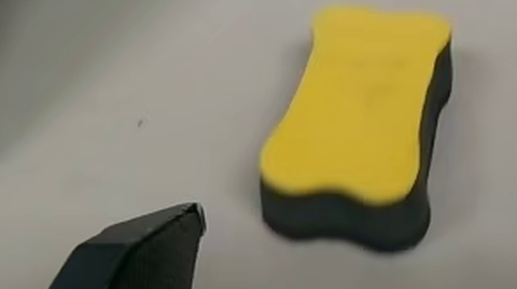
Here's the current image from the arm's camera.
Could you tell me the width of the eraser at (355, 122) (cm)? 3.3cm
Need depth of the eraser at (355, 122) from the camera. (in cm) 15.2cm
